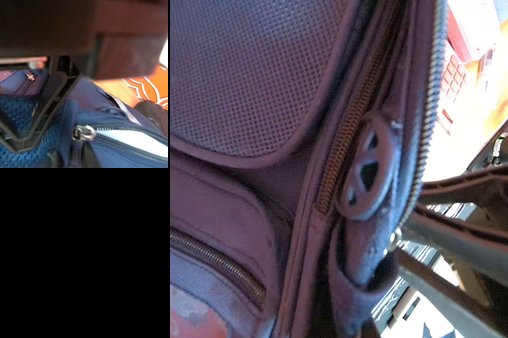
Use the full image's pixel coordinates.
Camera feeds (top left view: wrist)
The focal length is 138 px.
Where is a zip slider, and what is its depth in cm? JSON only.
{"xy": [84, 133], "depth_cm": 9.7}
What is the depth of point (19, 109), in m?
0.088
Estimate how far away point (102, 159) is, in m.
0.106
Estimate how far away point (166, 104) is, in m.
0.521
